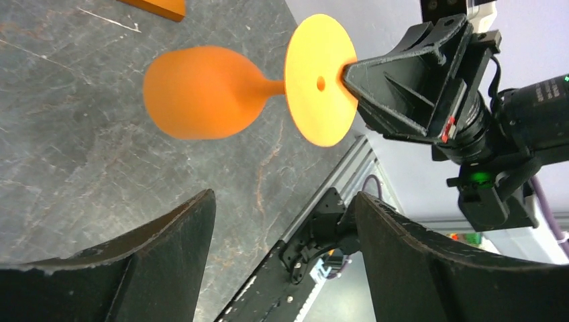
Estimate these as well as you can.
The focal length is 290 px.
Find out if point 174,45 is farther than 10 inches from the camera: Yes.
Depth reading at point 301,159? 22.1 inches.
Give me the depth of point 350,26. 24.1 inches.
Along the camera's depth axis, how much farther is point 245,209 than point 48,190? 6.3 inches.
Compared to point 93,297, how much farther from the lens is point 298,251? 17.5 inches.
